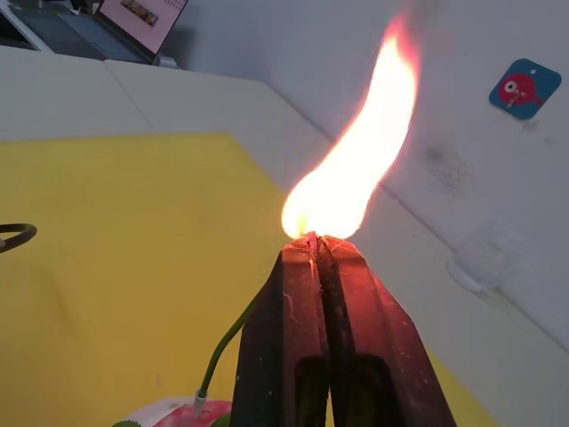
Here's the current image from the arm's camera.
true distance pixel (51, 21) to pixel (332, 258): 51.3 inches
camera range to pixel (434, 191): 25.8 inches
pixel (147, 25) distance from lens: 43.7 inches
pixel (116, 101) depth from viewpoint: 20.7 inches
